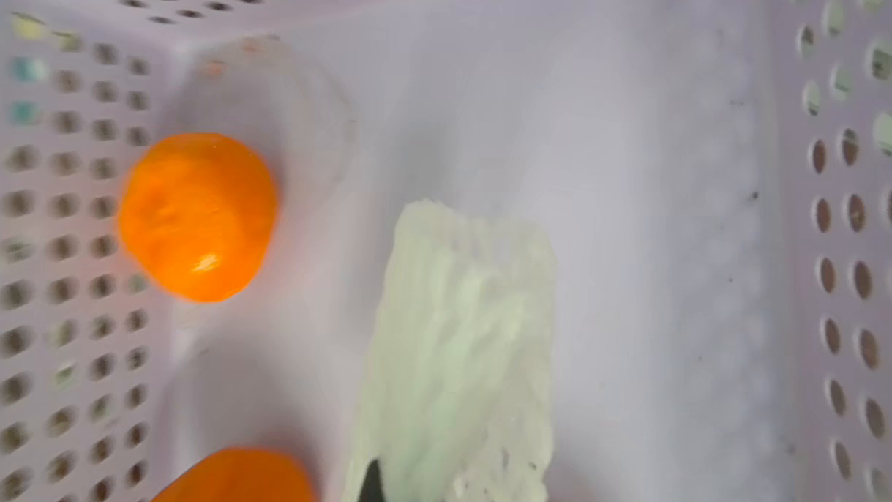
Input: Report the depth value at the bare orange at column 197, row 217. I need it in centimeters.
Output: ~17.6 cm
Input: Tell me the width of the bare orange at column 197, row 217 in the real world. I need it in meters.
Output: ~0.056 m
